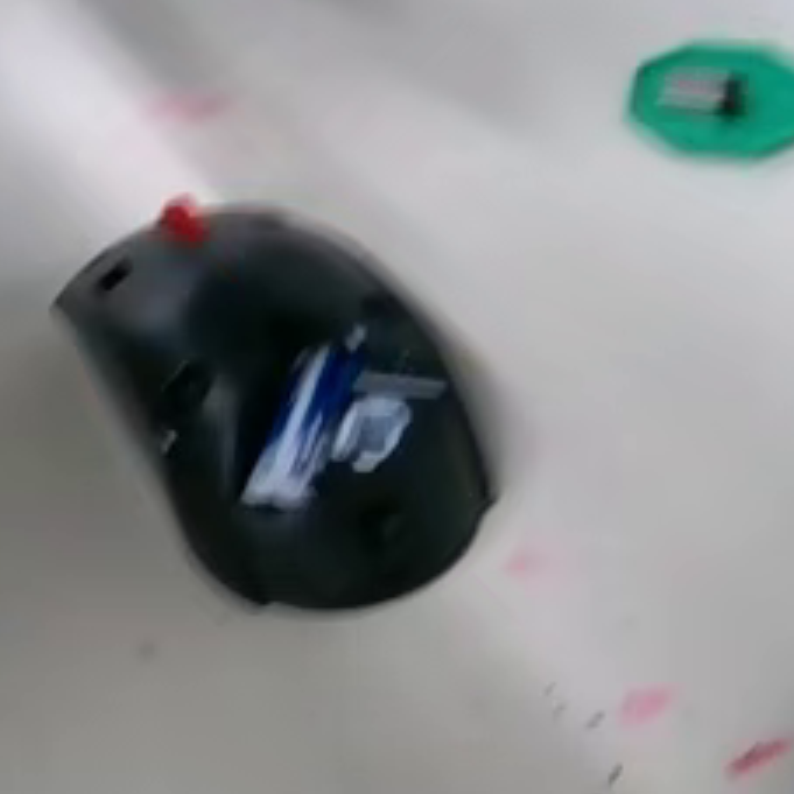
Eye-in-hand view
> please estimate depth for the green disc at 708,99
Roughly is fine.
It's 32 centimeters away.
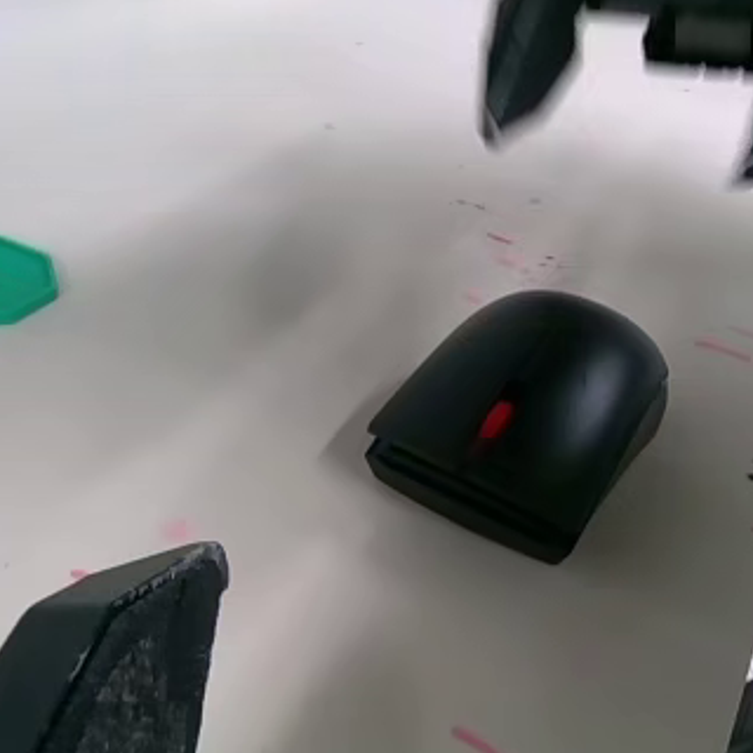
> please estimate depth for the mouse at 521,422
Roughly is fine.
It's 23 centimeters away.
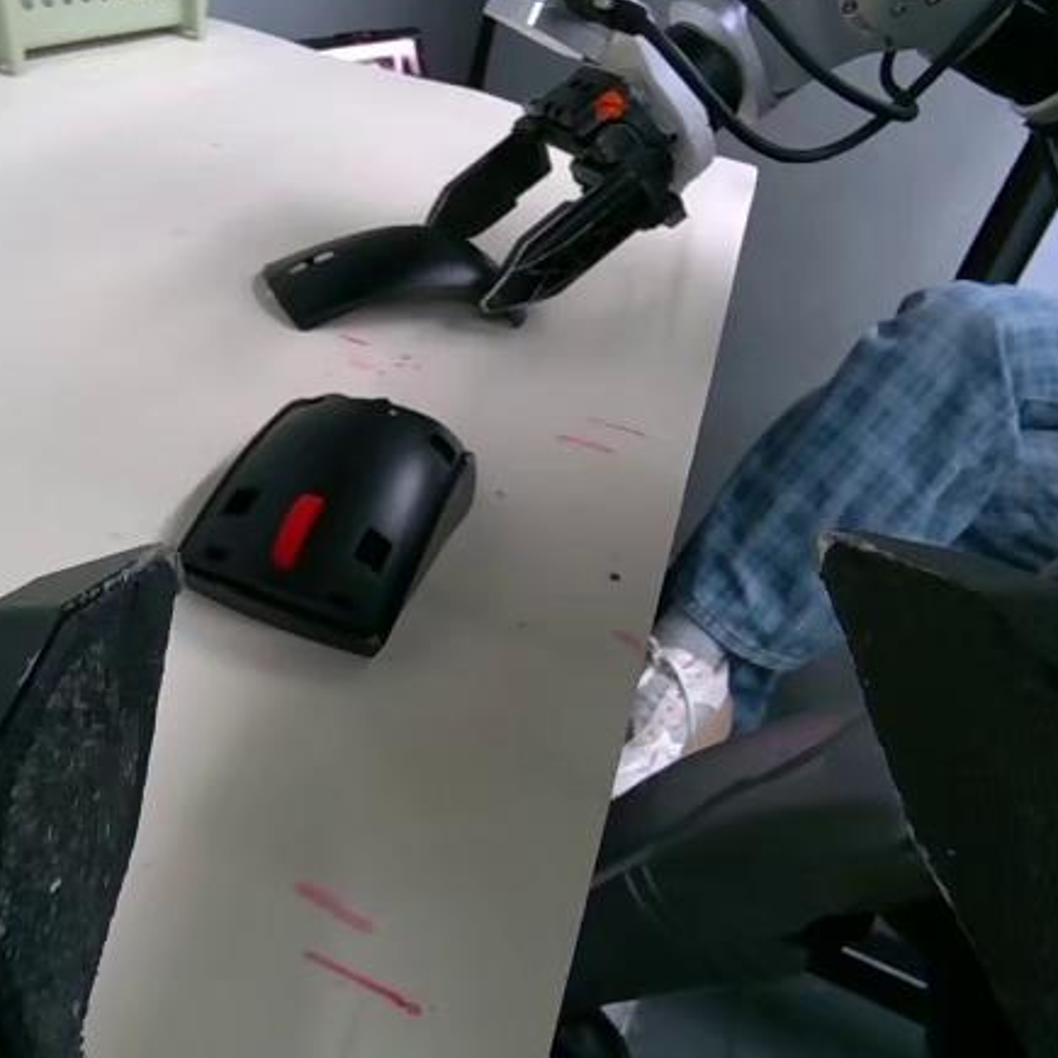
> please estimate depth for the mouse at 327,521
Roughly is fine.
It's 23 centimeters away.
